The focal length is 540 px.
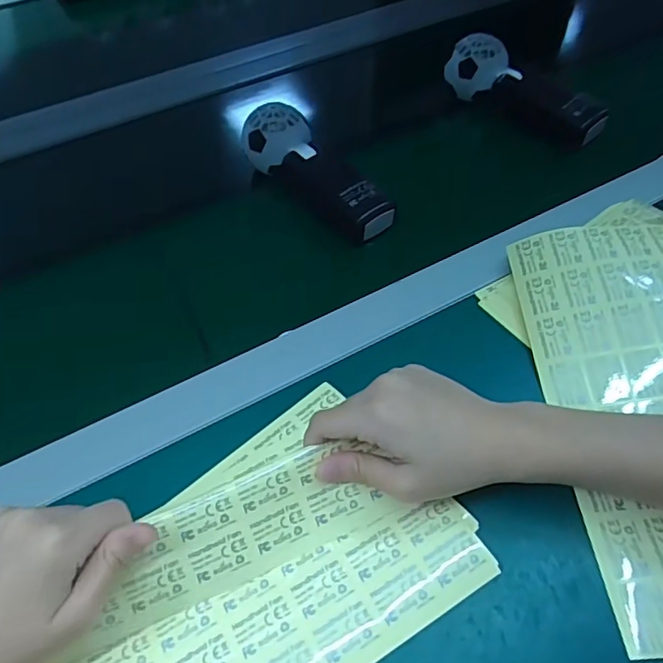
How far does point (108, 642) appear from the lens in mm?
270

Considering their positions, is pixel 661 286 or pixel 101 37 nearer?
pixel 661 286

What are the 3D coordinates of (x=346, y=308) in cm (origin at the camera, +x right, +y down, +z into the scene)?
(1.1, -1.7, 40.2)

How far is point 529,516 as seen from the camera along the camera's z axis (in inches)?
11.90

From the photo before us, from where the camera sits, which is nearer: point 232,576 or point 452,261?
point 232,576

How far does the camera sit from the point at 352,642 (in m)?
0.267

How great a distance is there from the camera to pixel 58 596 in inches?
9.12

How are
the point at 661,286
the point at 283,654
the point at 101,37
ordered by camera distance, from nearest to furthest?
the point at 283,654, the point at 661,286, the point at 101,37

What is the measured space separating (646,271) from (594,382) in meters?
0.093

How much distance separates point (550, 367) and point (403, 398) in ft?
0.424

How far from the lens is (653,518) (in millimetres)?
296

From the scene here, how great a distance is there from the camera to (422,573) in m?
0.284

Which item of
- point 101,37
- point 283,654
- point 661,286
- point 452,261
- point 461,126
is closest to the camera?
point 283,654

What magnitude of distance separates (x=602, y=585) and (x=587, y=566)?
11 mm

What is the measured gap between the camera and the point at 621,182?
46.8cm

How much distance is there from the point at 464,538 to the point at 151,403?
22.0 cm

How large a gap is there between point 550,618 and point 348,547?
107mm

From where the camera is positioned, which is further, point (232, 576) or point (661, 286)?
point (661, 286)

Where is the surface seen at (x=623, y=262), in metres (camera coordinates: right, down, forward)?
(0.204, -0.048, 0.377)

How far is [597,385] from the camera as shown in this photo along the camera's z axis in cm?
34.4

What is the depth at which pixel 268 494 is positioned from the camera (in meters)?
0.292

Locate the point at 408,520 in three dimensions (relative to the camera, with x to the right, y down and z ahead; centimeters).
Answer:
(4.3, 10.6, 30.2)

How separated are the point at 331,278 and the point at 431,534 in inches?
10.29
